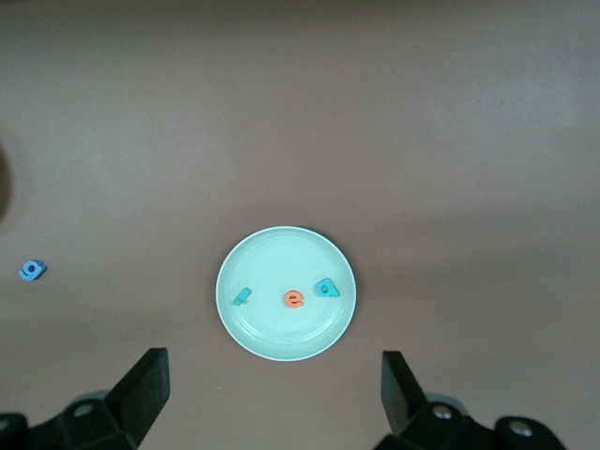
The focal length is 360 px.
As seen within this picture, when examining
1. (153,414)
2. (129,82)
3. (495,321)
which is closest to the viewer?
(153,414)

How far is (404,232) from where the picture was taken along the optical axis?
52.4 centimetres

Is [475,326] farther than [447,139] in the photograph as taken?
Yes

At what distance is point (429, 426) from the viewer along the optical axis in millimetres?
98

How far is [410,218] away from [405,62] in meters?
0.215

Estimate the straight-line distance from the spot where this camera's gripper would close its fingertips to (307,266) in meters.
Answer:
0.364

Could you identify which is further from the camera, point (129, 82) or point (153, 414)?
point (129, 82)

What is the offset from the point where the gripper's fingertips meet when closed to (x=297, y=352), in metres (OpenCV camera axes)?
(0.004, 0.127, 0.370)

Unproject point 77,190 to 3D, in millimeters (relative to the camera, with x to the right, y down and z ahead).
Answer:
(-325, -52, 519)

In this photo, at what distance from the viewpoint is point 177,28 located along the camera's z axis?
0.487 m

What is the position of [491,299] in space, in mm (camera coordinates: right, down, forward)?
(282, 109, 536)

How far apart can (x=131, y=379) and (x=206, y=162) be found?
421 mm

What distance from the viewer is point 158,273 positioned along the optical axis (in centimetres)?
53.5

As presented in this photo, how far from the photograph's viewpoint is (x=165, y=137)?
507 mm

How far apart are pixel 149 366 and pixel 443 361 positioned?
52.3 centimetres

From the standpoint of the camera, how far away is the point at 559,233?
1.711ft

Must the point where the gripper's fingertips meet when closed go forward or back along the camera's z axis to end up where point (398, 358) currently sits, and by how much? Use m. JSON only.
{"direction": "back", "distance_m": 0.025}

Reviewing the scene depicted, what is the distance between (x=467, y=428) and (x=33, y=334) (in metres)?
0.652

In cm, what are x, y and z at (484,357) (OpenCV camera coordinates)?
(27.7, 20.0, 54.9)

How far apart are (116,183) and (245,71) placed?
9.51 inches

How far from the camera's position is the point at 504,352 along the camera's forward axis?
54.7cm

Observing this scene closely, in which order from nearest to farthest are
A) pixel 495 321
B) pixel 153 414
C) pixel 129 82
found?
pixel 153 414, pixel 129 82, pixel 495 321

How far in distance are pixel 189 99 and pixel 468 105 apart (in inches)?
15.17

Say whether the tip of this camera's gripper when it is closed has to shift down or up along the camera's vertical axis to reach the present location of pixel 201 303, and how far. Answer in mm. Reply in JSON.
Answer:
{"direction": "down", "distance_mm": 55}

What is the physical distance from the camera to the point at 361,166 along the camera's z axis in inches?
20.12

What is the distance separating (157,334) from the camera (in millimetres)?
549
